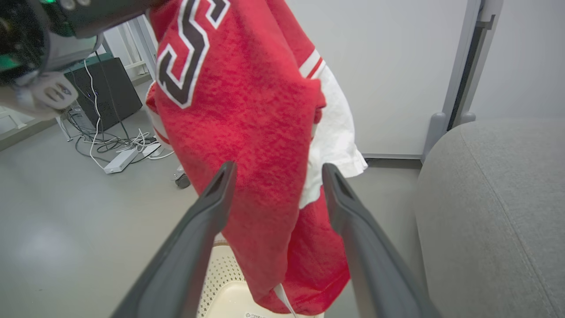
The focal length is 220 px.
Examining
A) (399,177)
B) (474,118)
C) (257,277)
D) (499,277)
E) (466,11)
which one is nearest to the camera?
(257,277)

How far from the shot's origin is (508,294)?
20.1 cm

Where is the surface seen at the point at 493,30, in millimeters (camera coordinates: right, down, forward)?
(538, -321, 504)

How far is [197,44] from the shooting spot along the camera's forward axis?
0.350 feet

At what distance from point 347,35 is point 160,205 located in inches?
35.64

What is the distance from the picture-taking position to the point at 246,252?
148 millimetres

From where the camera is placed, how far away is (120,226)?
79.8cm

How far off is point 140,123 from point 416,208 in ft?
6.448

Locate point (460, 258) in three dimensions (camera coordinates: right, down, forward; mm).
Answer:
(248, 139, 284)

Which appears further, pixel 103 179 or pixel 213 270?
pixel 103 179

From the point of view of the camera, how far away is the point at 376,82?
25.85 inches

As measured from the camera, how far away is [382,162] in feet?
2.862

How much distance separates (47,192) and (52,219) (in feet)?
1.013

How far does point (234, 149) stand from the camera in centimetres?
11.7

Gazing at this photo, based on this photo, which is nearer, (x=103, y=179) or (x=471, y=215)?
(x=471, y=215)

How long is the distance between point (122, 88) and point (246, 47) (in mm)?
2369

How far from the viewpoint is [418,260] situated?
540mm

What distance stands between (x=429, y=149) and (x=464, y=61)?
0.289 m

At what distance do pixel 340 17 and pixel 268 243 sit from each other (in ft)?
2.133

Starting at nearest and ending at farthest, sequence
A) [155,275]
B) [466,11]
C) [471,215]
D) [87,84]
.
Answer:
[155,275], [471,215], [466,11], [87,84]

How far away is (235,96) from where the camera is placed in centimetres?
11.3

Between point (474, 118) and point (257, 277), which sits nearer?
point (257, 277)

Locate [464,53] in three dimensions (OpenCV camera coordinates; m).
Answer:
(0.494, -0.280, 0.553)
